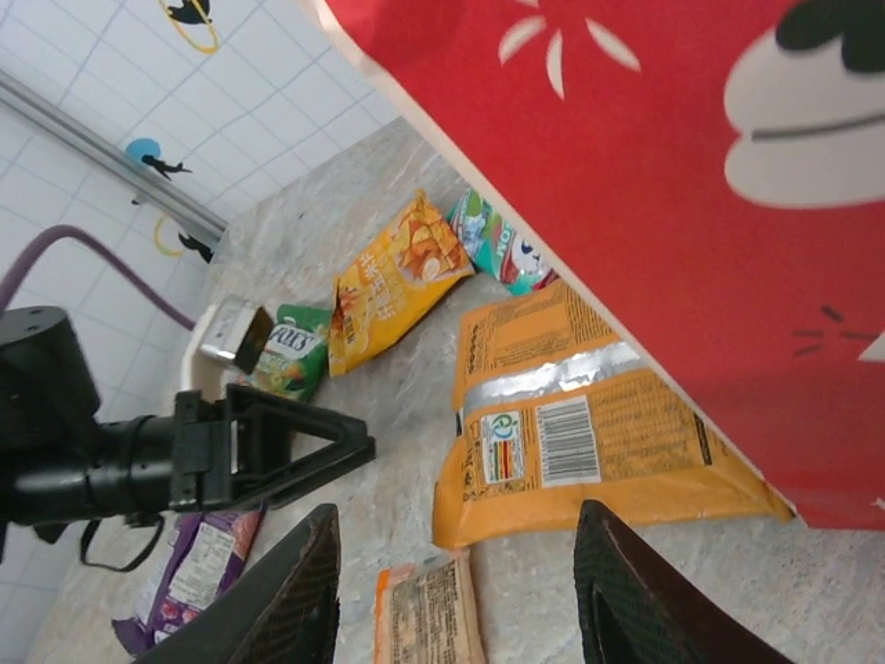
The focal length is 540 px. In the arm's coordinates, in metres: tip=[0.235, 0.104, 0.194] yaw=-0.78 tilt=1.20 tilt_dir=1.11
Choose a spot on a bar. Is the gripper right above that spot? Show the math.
Bar: pixel (429, 616)
Going straight down, the gripper lands at: (751, 640)
Error right in the picture ≈ -0.155 m
Error up in the picture ≈ 0.021 m
Picture right, in the arm's axes = (cos(yaw), sin(yaw)) = (cos(-0.78), sin(-0.78)) = (0.711, -0.703)
Picture up, in the arm's axes = (-sin(yaw), cos(yaw)) = (0.703, 0.711)
Move = error right · picture right + error up · picture up = -0.155 · (0.711, -0.703) + 0.021 · (0.703, 0.711) = (-0.095, 0.124) m
New position = tip + move = (0.235, 0.104) + (-0.095, 0.124) = (0.140, 0.228) m
Distance to move = √((-0.095)² + 0.124²) = 0.156 m
Lined up (within 0.02 m)? 0.156 ≥ 0.02, so no
